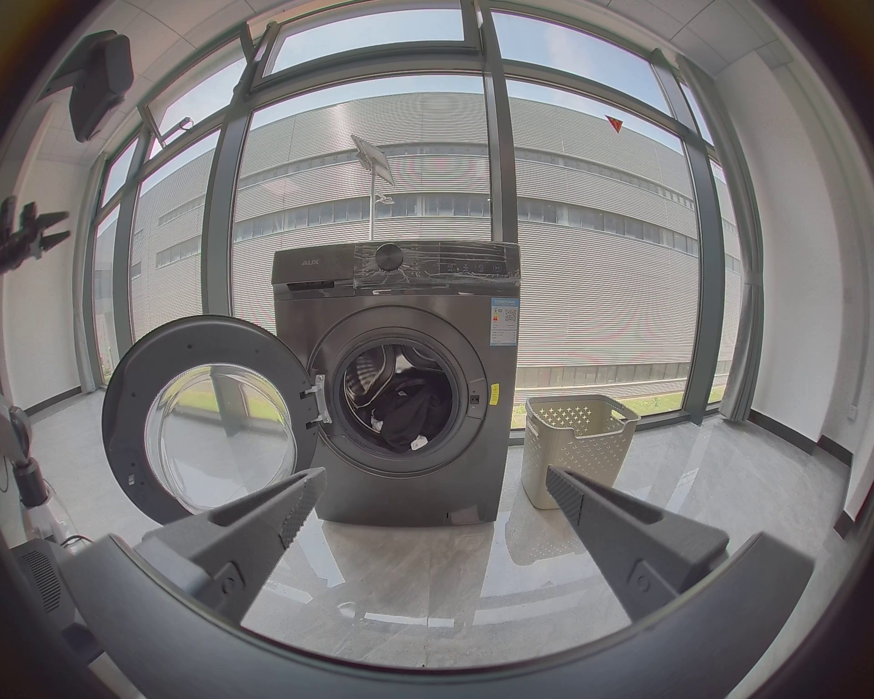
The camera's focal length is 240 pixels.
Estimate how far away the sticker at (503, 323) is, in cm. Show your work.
Actual size ≈ 10.8 cm
Opposite edges: (503, 345), (505, 298)
Apparent size = sqrt((505 - 503)^2 + (345 - 298)^2) = 47 px
Distance = focal length * actual size / apparent size = 240 * 10.8 / 47 = 55.1 cm
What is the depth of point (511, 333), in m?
0.534
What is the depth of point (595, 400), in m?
0.843
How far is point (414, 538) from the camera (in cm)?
61.7
